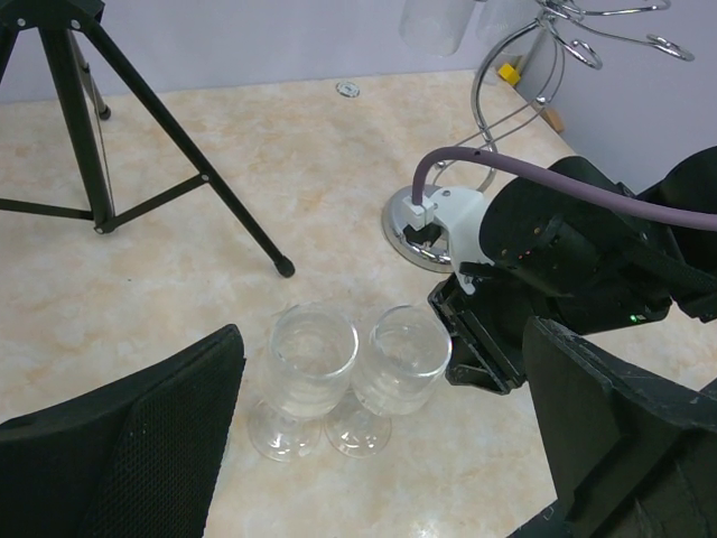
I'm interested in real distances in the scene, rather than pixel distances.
distance the point at (521, 305) and the point at (692, 420)
No need to be exact.
Answer: ~26 centimetres
distance the point at (716, 444) and the point at (281, 117)
No need to be exact.
Answer: ~74 centimetres
distance the point at (9, 276) and the point at (369, 265)
No need to be exact.
Answer: ~38 centimetres
Which would the camera see as farther away: the point at (521, 305) or the point at (695, 446)?
Answer: the point at (521, 305)
Range to the point at (692, 420)? No need to be exact.
Answer: ~7 centimetres
